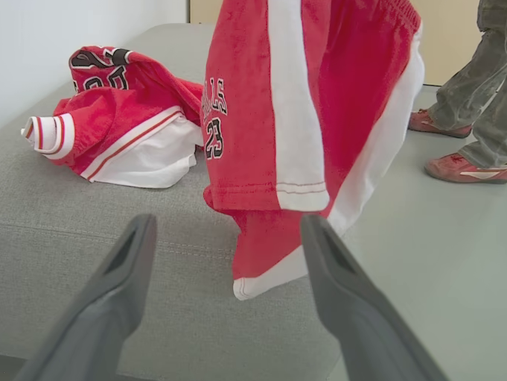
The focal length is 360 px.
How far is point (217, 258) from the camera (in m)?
0.374
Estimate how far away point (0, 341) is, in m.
0.449
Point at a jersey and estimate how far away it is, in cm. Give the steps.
Pixel: (118, 133)
Edges: (73, 96), (194, 157)
Span in pixels = sqrt((194 - 73)^2 + (157 - 96)^2) = 136 px
Physical span ≈ 15.7 cm
Depth = focal length * physical span / span in pixels = 360 * 15.7 / 136 = 41.6 cm
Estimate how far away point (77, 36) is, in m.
0.804
